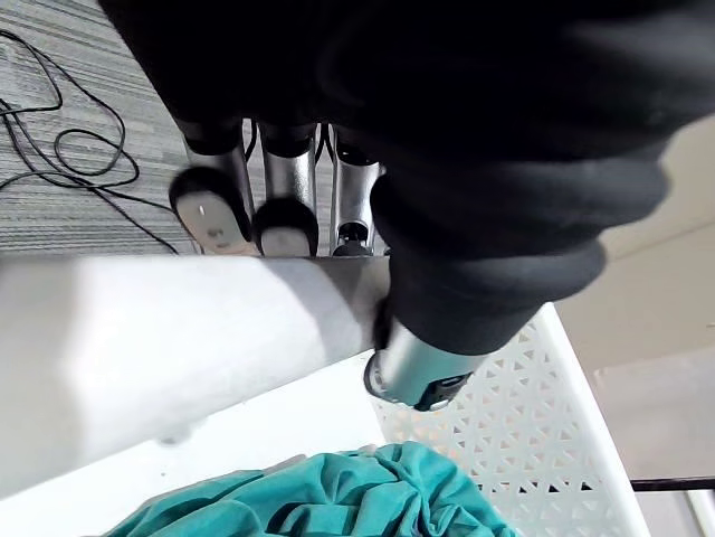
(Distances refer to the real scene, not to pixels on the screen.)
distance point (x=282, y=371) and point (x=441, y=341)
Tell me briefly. The distance is about 3.5 centimeters.
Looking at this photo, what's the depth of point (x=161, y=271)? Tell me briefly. Somewhere near 6.1 centimeters.
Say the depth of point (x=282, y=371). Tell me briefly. The camera is 7.5 centimeters from point (x=282, y=371).
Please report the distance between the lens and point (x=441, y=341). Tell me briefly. Somewhere near 7.1 centimeters.
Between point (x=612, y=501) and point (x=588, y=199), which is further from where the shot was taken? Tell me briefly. Point (x=612, y=501) is more distant.
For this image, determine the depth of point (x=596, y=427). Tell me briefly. It's 19.8 centimeters away.
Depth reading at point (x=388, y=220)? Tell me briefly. Maybe 6.5 centimeters.
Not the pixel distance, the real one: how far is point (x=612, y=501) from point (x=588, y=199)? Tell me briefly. I get 22.3 centimeters.
